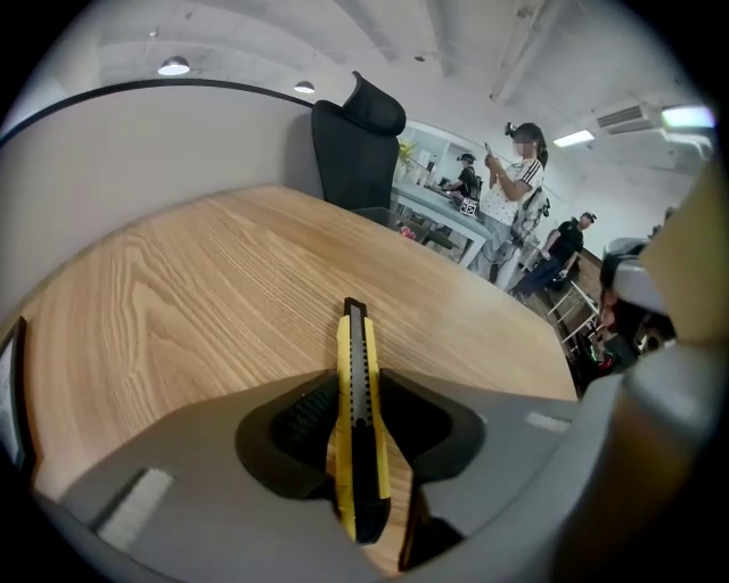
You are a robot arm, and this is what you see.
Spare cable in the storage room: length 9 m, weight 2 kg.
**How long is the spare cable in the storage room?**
The spare cable is 9 m long.

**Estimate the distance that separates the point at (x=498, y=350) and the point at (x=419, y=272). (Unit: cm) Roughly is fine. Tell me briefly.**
Estimated: 15 cm.

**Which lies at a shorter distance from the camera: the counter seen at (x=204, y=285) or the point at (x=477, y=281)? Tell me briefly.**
The counter seen at (x=204, y=285), by the look of it.

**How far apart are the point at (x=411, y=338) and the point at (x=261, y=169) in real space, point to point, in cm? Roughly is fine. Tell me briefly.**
roughly 56 cm

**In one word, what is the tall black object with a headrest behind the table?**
Chair

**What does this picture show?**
A gripper holds a yellow and black utility knife over a wooden table, with an office chair and several people in the room behind.

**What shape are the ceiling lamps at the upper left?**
Round and dome-like

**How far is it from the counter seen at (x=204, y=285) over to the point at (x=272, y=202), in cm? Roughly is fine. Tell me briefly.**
Best guess: 25 cm.

